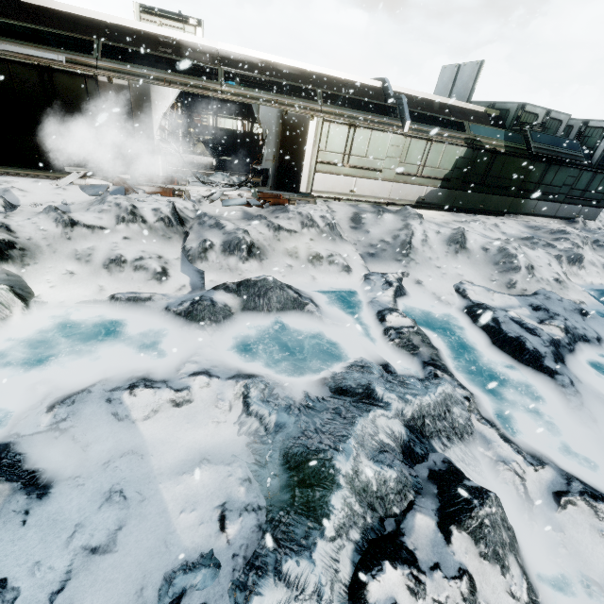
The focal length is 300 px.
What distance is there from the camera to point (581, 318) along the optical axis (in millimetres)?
8750

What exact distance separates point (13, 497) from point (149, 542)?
1393mm

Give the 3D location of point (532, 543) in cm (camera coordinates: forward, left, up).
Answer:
(366, -280, -292)

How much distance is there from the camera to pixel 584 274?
1200 centimetres

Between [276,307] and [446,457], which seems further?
[276,307]

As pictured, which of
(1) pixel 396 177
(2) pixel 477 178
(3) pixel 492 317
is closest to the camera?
(3) pixel 492 317

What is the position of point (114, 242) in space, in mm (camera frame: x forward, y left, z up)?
(6914, 4289, 1372)

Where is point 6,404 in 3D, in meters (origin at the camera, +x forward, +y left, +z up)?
(4.09, 4.00, -1.39)

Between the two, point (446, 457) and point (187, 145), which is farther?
point (187, 145)

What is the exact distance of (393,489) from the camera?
336 centimetres

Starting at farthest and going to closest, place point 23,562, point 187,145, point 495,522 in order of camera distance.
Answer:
1. point 187,145
2. point 495,522
3. point 23,562

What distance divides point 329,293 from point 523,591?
6163 millimetres

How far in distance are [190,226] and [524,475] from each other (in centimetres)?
878

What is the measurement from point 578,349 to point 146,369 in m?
9.51

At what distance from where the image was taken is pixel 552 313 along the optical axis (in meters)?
8.24

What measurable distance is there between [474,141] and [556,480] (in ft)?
46.0

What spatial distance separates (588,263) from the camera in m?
12.6

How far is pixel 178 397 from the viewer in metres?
4.28

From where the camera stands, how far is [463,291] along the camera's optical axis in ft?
29.3

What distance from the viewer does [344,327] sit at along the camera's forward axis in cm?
672

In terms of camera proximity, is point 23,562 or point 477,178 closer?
point 23,562

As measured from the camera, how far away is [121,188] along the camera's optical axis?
9148 millimetres

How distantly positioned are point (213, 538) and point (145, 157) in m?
10.8
